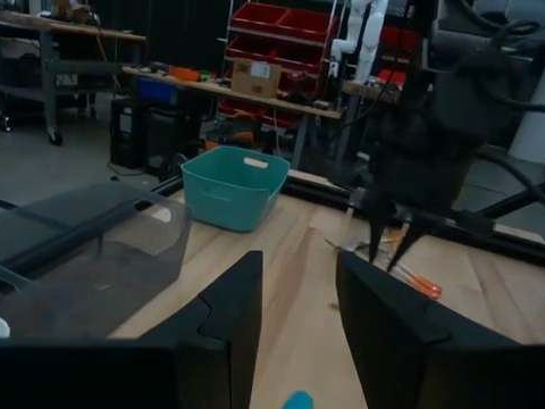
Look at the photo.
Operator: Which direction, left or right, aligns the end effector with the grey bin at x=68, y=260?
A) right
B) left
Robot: B)
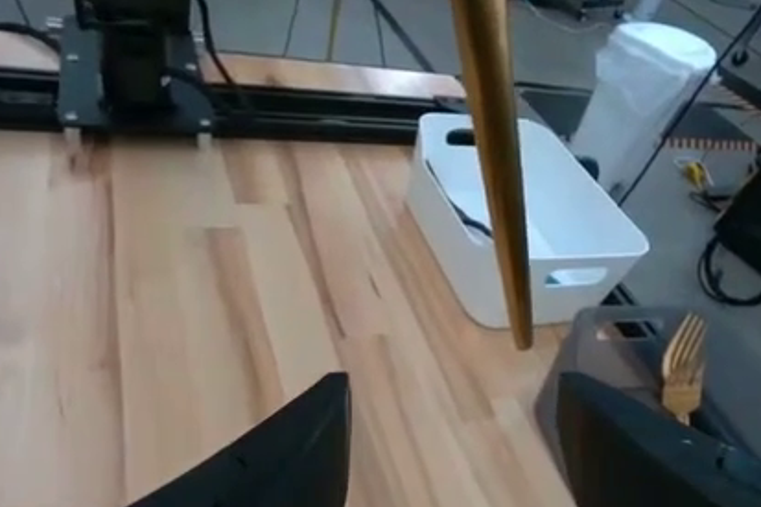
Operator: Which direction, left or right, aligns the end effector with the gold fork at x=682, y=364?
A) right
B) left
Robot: A)
